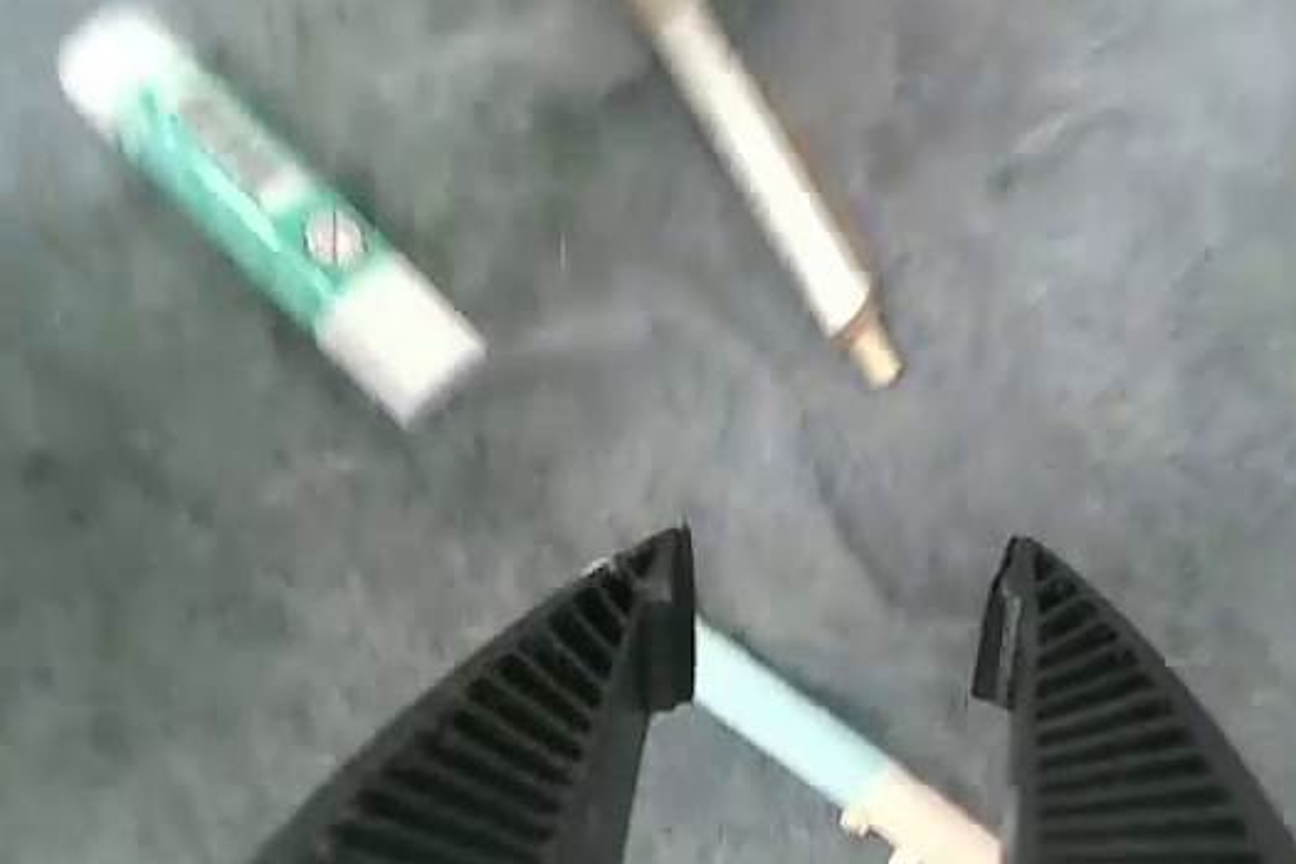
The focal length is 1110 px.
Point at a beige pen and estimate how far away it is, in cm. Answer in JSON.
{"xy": [697, 70], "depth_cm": 20.5}
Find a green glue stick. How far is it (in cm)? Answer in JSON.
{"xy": [267, 203], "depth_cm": 18.7}
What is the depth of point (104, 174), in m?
0.201
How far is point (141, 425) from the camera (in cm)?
20.0
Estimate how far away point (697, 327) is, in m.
0.207
